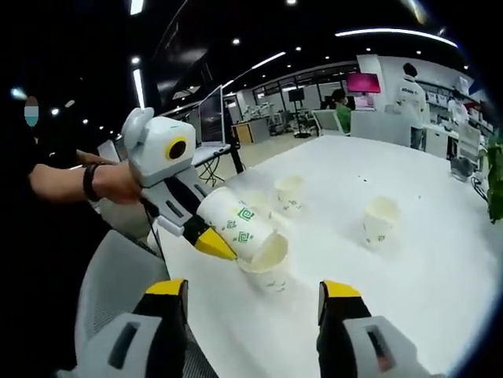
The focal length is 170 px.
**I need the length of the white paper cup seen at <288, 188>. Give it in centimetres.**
9.7 centimeters

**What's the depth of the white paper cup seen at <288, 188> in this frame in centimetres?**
36.6 centimeters

